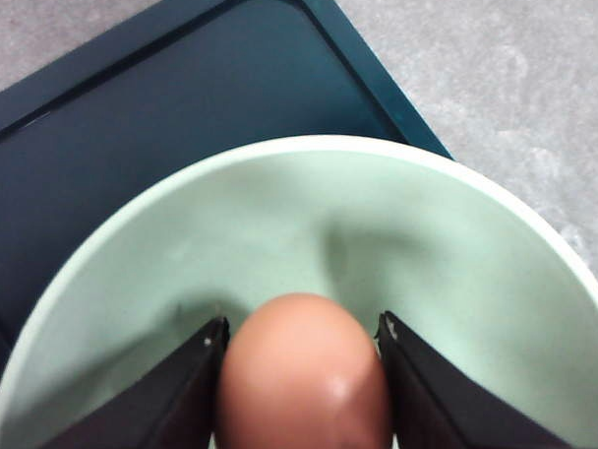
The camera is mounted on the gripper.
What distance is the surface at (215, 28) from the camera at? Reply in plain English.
164 millimetres from the camera.
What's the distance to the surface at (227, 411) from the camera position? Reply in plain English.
Somewhere near 101 millimetres.
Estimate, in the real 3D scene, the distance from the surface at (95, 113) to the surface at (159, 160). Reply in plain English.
Best guess: 28 millimetres.
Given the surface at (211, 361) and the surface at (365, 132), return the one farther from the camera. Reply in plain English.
The surface at (365, 132) is deeper.
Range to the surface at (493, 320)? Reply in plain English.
It's about 120 millimetres away.
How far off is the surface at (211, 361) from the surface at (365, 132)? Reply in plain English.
That's roughly 97 millimetres.
